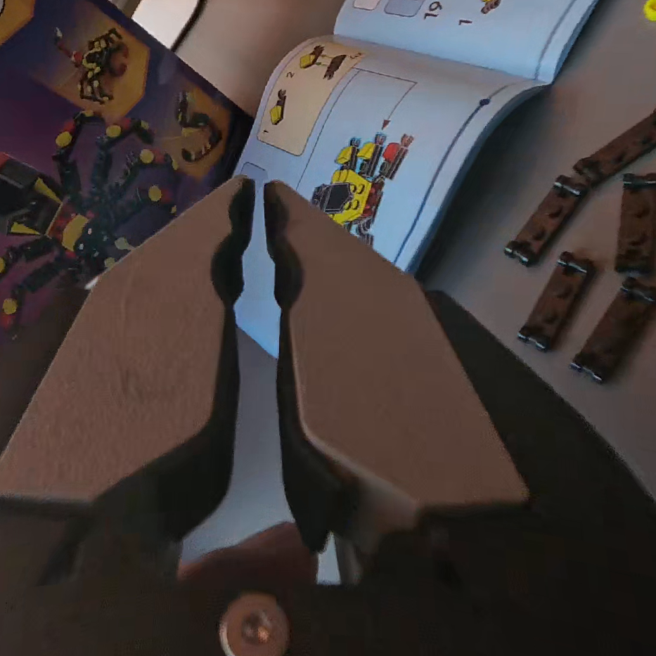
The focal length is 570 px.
The surface at (x=52, y=285) is it farther from camera than the surface at (x=38, y=50)? (Y/N) Answer: Y
I need to know: is the surface at (x=256, y=50) over 11 centimetres from the camera? (Y/N) Answer: Y
Does the camera see the surface at (x=284, y=627) from a shorter distance than the surface at (x=48, y=176)? (Y/N) Answer: Y
How far does the surface at (x=282, y=224) lie from the point of view of this shot? Answer: The distance between the lens and the surface at (x=282, y=224) is 11.2 centimetres.
So how far away from us is the surface at (x=516, y=652) in this picture? Answer: The z-distance from the camera to the surface at (x=516, y=652) is 5.6 centimetres.
The surface at (x=516, y=652) from the surface at (x=256, y=50), distance? Answer: Measured in 3D, the distance from the surface at (x=516, y=652) to the surface at (x=256, y=50) is 27.3 centimetres.
